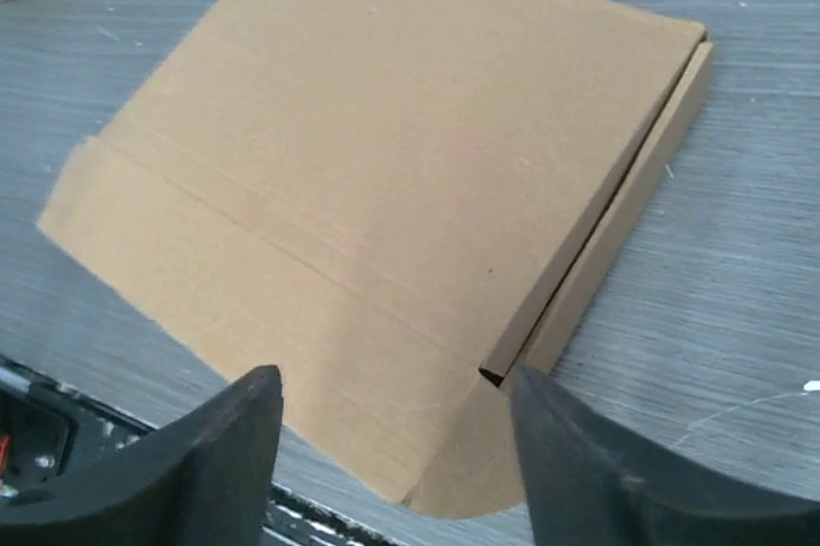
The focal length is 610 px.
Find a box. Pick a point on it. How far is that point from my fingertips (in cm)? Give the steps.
Where the fingertips would meet: at (391, 375), depth: about 14.9 cm
Box: at (374, 186), depth: about 27.1 cm
Forward = object depth - fingertip depth = 27.1 - 14.9 = 12.2 cm
Right of the fingertips: about -0.9 cm
Down from the fingertips: about -6.9 cm
Straight-line distance = sqrt(forward^2 + right^2 + down^2) = sqrt(12.2^2 + (-0.9)^2 + (-6.9)^2) = 14.0 cm
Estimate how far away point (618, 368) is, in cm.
31.5
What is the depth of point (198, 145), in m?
0.306
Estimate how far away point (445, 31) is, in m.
0.296
